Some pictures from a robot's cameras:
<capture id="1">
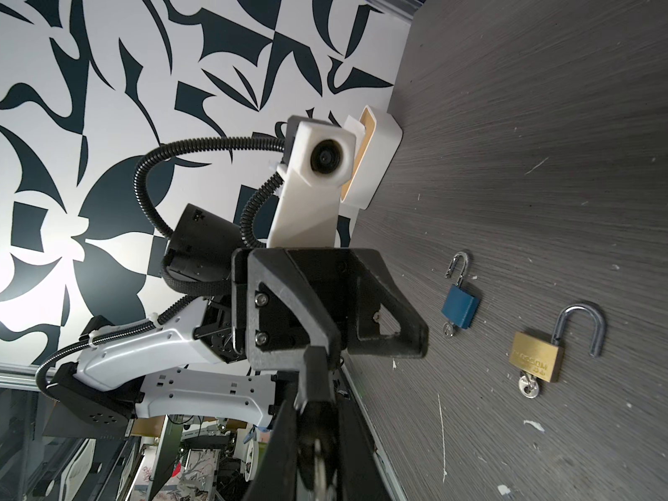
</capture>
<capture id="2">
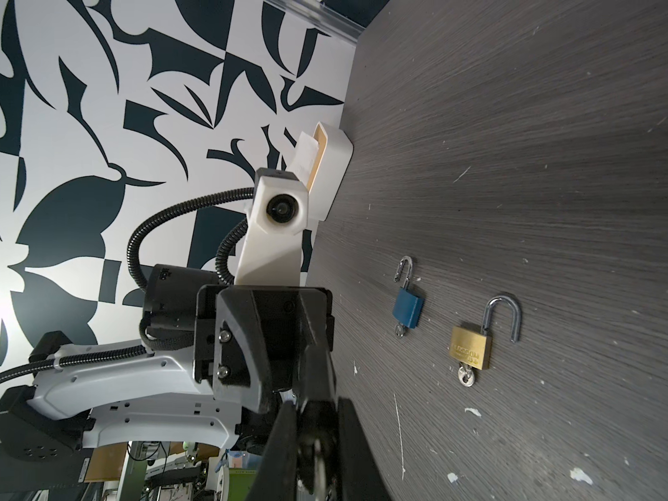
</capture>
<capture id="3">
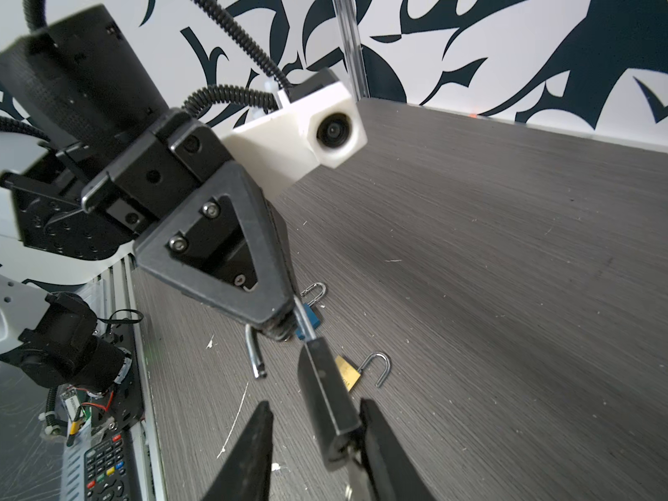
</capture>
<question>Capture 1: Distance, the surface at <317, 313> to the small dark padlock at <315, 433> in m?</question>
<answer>0.048m</answer>
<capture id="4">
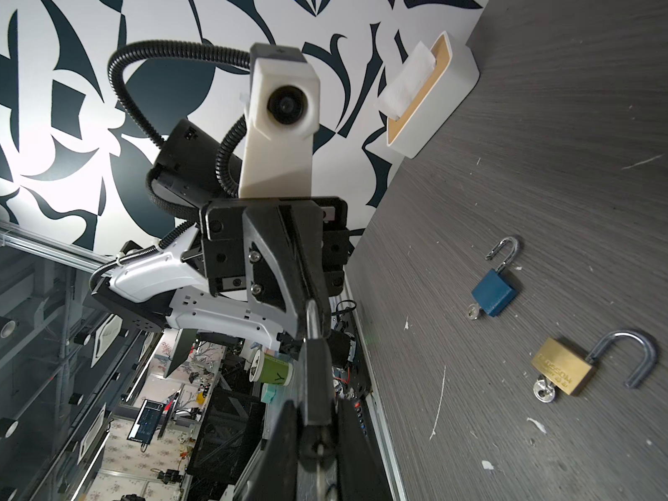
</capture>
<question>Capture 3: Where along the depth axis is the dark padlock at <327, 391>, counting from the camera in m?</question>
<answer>0.083m</answer>
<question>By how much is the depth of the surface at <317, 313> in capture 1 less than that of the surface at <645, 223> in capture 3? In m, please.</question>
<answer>0.218m</answer>
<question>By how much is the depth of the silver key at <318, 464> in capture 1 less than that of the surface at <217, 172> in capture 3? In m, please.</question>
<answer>0.063m</answer>
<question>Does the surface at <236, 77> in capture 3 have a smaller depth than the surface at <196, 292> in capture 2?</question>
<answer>No</answer>
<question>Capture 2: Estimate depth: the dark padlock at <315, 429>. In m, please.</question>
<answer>0.074m</answer>
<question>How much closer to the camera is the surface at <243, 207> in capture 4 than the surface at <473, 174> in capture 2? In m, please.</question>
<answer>0.133m</answer>
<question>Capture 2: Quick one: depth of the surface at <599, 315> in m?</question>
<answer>0.186m</answer>
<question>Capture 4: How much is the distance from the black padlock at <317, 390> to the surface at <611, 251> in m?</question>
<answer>0.274m</answer>
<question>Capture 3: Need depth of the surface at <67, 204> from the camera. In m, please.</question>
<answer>0.184m</answer>
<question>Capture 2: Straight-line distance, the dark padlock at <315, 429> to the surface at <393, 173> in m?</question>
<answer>0.403m</answer>
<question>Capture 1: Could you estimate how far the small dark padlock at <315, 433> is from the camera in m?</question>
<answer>0.076m</answer>
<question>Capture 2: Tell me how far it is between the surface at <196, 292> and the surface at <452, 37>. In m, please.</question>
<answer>0.413m</answer>
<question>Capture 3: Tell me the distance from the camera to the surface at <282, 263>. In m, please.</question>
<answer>0.112m</answer>
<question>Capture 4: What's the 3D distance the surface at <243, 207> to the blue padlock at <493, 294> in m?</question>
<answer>0.269m</answer>
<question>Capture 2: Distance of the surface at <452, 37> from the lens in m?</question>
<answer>0.366m</answer>
